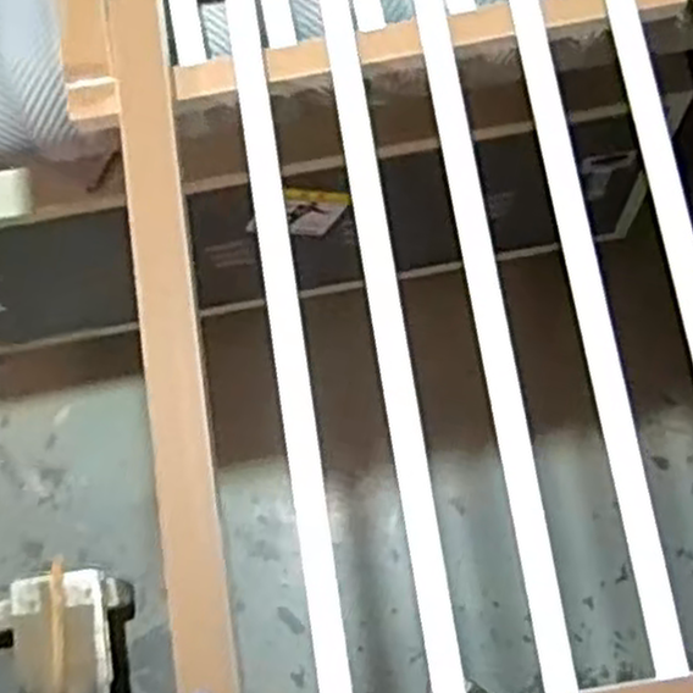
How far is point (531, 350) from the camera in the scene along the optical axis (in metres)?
0.625

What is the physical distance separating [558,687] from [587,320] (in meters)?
0.243

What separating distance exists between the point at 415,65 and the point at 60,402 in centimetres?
114.1

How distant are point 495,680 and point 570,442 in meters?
0.161

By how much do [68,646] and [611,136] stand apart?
3.783 feet

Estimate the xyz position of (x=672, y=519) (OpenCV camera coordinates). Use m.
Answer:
(0.213, 0.113, 0.587)

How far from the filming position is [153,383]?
62.9 centimetres

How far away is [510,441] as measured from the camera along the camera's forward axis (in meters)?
0.608

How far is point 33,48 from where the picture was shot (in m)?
0.786

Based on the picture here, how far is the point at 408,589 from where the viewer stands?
582 mm

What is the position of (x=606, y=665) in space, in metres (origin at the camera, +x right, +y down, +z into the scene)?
(0.164, 0.201, 0.563)

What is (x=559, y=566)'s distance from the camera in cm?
58.9

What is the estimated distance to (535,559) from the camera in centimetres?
58.3

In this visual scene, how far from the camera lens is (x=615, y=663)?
1.847 feet

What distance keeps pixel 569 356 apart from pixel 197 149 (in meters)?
0.381

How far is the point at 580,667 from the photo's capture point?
22.30 inches

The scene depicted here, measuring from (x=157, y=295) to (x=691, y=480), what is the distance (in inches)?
14.77

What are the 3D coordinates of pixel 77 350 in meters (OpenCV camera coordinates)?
(-0.475, 0.011, 1.696)
